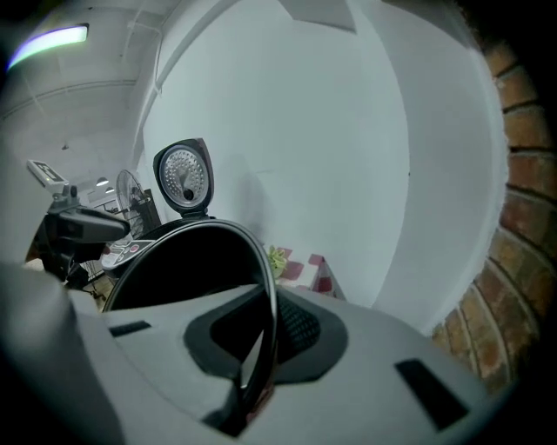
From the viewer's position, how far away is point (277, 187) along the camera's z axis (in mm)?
457

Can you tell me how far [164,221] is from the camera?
163.9cm

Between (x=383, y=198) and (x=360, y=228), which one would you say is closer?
(x=383, y=198)

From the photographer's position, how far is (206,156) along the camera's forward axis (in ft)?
1.248

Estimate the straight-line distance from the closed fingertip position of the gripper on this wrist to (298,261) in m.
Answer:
0.373

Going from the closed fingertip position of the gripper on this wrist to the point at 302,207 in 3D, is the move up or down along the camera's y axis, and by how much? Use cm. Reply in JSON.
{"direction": "up", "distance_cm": 10.3}

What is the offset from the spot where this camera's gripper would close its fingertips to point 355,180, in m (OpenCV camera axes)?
(0.237, -0.168, 0.210)

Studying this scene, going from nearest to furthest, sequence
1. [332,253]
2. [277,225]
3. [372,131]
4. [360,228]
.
[372,131] → [360,228] → [332,253] → [277,225]

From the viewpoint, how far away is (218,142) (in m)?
0.528

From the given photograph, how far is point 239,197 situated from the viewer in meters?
0.574

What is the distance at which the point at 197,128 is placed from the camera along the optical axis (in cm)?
57.1

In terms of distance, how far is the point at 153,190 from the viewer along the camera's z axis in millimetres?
1486

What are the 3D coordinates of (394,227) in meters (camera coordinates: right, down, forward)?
(0.348, 0.015, 0.292)

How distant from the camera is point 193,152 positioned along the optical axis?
37.6 centimetres

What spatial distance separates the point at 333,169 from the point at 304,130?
0.145 metres

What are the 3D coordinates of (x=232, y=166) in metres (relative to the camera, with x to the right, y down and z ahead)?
(-0.170, -0.242, 0.531)

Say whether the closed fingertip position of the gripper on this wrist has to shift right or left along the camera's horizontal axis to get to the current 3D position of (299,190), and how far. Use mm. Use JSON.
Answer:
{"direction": "right", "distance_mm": 98}

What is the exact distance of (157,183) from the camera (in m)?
0.428

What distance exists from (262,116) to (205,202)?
372 mm

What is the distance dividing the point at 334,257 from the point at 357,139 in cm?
37.6

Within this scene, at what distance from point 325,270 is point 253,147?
1.762ft

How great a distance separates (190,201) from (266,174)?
31.8cm

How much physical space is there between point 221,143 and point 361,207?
0.605m

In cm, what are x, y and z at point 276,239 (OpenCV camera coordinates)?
(1.8, 7.3, 54.5)

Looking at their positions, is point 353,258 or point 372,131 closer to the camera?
point 372,131

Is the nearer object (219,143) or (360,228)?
(360,228)

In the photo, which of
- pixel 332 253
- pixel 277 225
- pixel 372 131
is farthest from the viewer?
pixel 277 225
